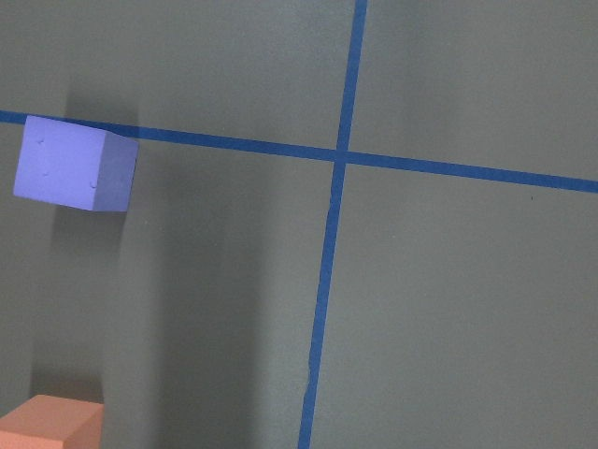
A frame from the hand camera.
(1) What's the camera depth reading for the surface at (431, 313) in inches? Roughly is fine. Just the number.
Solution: 15
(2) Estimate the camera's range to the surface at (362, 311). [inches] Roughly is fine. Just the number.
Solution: 15
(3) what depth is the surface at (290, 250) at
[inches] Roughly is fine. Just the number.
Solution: 15
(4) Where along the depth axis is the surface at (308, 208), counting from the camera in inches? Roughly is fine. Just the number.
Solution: 15
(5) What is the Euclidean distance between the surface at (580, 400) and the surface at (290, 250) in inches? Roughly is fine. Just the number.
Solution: 11
